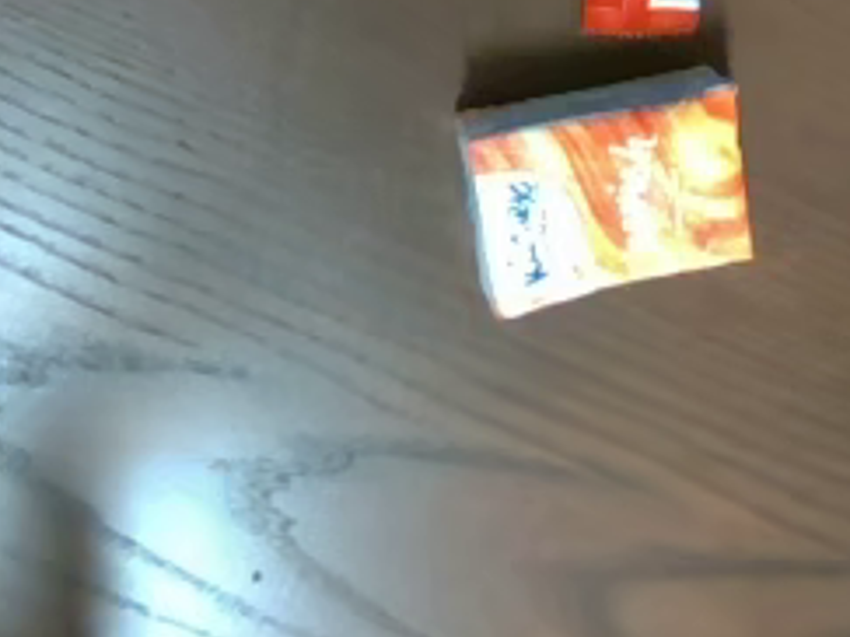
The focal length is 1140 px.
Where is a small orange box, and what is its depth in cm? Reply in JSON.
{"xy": [606, 166], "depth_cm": 29.4}
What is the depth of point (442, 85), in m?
0.31
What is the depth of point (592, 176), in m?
0.29
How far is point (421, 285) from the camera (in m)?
0.33
